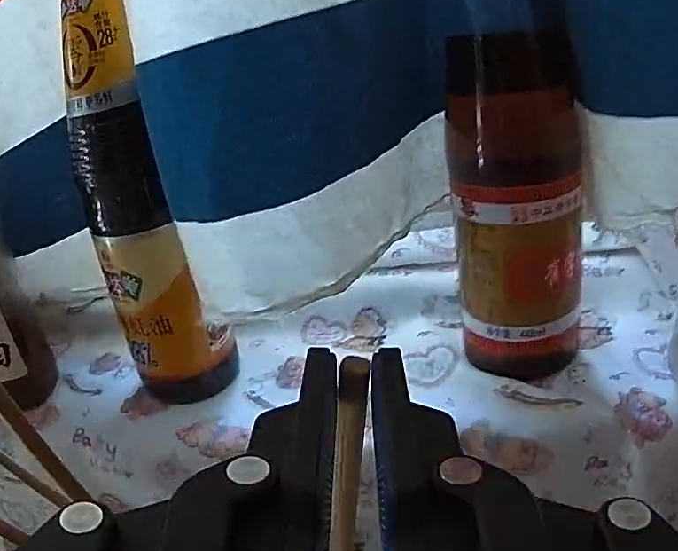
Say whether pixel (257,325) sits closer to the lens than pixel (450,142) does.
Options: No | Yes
No
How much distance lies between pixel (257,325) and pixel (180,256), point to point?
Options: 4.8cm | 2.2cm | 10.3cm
10.3cm
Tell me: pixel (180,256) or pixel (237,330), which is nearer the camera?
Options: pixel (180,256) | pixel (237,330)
pixel (180,256)
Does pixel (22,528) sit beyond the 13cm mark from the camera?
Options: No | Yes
Yes
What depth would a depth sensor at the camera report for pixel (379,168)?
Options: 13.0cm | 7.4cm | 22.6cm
22.6cm
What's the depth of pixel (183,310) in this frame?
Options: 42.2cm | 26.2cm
26.2cm
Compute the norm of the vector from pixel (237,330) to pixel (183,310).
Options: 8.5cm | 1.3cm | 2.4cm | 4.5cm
8.5cm
